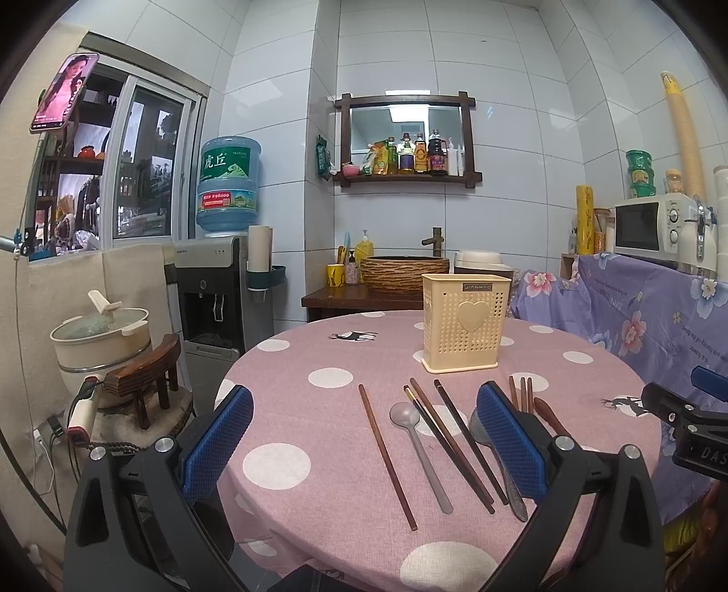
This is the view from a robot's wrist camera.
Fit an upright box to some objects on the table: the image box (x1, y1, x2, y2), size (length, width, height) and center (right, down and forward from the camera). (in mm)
1. metal spoon: [389, 402, 453, 514]; [152, 33, 17]; [61, 154, 246] mm

